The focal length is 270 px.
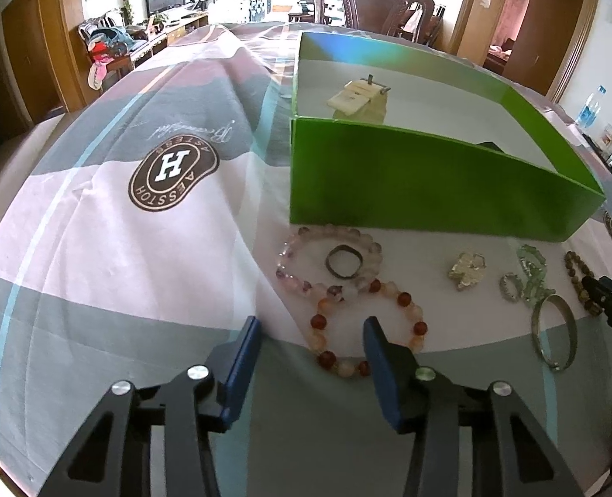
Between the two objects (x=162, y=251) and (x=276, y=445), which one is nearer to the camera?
(x=276, y=445)

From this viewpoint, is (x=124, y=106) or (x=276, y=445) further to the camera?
(x=124, y=106)

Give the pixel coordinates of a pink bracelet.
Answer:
(287, 258)

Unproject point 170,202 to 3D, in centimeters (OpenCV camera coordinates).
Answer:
(-9.3, -3.2, 16.6)

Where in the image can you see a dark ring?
[343,261]

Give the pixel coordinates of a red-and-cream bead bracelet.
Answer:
(403, 300)

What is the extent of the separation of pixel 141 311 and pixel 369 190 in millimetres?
141

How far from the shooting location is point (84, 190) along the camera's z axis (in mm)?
173

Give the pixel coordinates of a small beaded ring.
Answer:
(509, 285)

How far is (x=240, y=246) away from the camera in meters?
0.151

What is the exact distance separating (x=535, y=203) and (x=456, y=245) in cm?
7.1

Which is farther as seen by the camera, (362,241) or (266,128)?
(266,128)

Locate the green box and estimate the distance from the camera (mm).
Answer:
[420, 186], 132 mm

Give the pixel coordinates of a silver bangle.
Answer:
(555, 331)

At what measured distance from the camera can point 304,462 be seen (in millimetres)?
93

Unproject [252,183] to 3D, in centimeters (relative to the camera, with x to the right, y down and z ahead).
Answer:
(-3.6, -4.5, 17.9)

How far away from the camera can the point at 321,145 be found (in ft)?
0.373

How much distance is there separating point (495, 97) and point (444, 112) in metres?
0.087

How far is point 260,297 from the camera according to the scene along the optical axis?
0.136 meters

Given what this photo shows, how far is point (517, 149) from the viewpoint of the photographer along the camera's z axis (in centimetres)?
24.0

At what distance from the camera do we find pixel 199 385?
0.070 m

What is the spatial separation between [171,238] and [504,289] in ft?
0.732

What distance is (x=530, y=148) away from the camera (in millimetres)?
216
